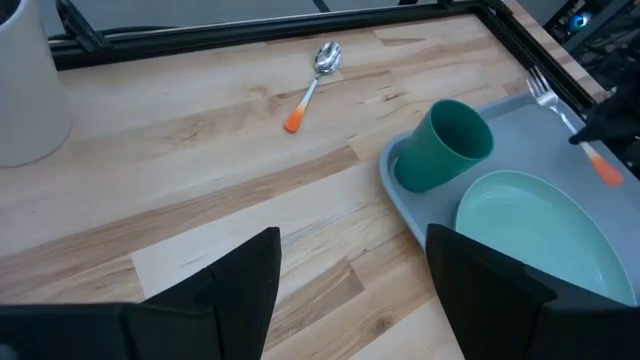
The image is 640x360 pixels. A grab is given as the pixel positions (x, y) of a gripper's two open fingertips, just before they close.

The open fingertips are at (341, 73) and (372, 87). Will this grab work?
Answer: No

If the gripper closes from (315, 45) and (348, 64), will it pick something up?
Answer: Yes

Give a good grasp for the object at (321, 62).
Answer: [[313, 50], [343, 65]]

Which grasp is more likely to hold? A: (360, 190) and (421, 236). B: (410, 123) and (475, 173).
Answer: B

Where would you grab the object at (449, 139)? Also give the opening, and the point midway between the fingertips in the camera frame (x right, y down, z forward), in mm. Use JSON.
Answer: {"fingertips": [[412, 119], [479, 166]], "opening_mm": 89, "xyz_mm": [136, -45, 357]}

